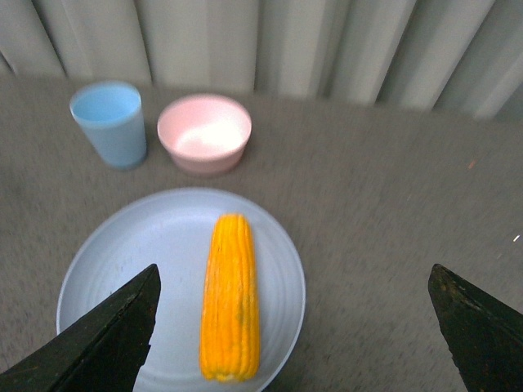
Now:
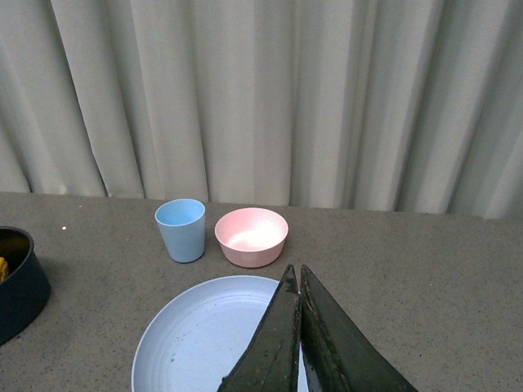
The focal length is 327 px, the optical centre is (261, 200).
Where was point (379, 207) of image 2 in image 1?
[361, 96]
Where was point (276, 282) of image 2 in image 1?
[234, 198]
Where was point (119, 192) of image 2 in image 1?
[27, 64]
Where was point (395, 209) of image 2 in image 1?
[378, 100]
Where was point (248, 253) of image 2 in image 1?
[201, 159]
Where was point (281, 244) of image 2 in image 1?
[242, 146]
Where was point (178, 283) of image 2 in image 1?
[115, 195]
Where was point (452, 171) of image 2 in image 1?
[454, 58]
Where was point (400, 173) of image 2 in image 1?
[393, 56]
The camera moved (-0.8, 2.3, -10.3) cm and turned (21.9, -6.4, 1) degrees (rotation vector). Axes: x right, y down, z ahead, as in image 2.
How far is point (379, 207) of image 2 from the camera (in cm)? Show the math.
Match in image 1: (361, 96)
Lens distortion: small
With the camera's turn undone = (361, 96) rotated by (-21.9, 6.4, -1) degrees = (396, 221)
Parallax in x = 396 − 379 = 17 px
Pixels from centre = 396 − 261 = 135 px
Depth = (focal length × move right − pixels from centre × move ahead) / parallax = (327 × (-0.8) − 135 × (-10.3)) / 17 = (-261.6 − (-1390.5)) / 17 = 1128.9 / 17 = 66.4 cm
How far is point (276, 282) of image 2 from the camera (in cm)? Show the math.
Match in image 1: (234, 198)
Lens distortion: small
With the camera's turn undone = (234, 198) rotated by (-21.9, 6.4, -1) degrees = (272, 329)
Parallax in y = 329 − 282 = 47 px
Pixels from centre = 329 − 200 = 129 px
Depth = (focal length × move down − pixels from centre × move ahead) / parallax = (327 × 2.3 − 129 × (-10.3)) / 47 = (752.1 − (-1328.7)) / 47 = 2080.8 / 47 = 44.3 cm
